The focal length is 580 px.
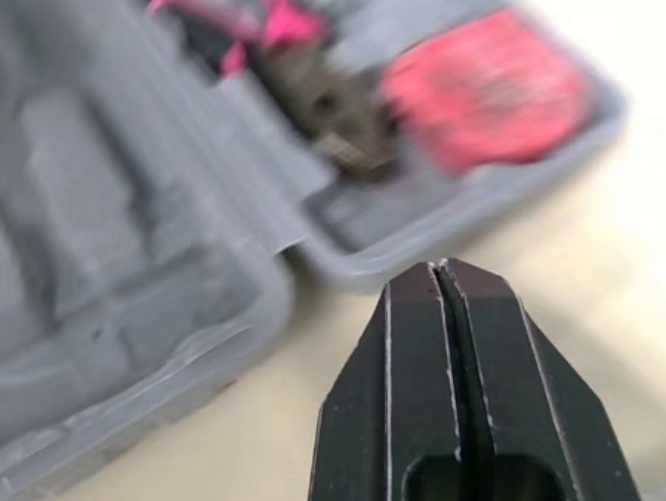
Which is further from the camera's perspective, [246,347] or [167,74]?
[167,74]

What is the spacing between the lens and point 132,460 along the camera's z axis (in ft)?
0.455

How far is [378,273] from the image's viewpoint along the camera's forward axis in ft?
0.483

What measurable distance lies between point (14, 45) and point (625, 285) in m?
0.207

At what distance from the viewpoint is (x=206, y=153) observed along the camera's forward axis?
17.3 cm

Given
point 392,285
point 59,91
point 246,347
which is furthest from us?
point 59,91

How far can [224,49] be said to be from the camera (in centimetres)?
19.4

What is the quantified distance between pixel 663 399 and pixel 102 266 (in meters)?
0.151

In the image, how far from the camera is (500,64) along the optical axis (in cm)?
18.2

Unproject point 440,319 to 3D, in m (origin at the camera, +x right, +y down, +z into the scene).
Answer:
(0.013, 0.008, 0.071)

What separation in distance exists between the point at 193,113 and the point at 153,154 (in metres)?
0.018

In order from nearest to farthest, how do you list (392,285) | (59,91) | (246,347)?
1. (392,285)
2. (246,347)
3. (59,91)

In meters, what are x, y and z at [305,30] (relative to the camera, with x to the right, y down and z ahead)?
(-0.009, -0.073, 0.195)

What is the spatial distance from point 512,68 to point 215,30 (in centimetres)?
9.9

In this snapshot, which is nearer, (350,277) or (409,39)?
(350,277)

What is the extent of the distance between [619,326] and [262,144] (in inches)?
4.55

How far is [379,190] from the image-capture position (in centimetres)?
16.8

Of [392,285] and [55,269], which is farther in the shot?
[55,269]

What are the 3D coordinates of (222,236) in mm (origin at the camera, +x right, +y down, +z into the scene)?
(-29, -4, 159)

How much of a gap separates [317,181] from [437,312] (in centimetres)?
10.1

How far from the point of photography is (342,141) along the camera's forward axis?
172 millimetres

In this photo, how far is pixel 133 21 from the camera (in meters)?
0.200

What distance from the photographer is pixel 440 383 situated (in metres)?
0.063
